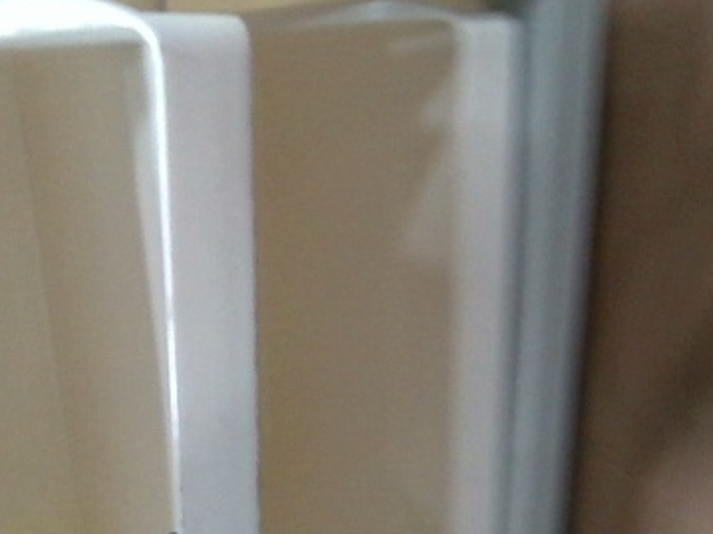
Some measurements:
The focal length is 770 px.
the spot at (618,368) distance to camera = 16.9 centimetres
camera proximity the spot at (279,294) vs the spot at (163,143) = the spot at (163,143)
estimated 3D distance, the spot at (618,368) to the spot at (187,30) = 11.8 centimetres
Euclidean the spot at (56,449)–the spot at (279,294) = 19.0 centimetres
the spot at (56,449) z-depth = 38.3 centimetres
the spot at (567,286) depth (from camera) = 17.0 centimetres
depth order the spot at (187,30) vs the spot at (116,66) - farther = the spot at (116,66)
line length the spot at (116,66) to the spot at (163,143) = 21.6 centimetres
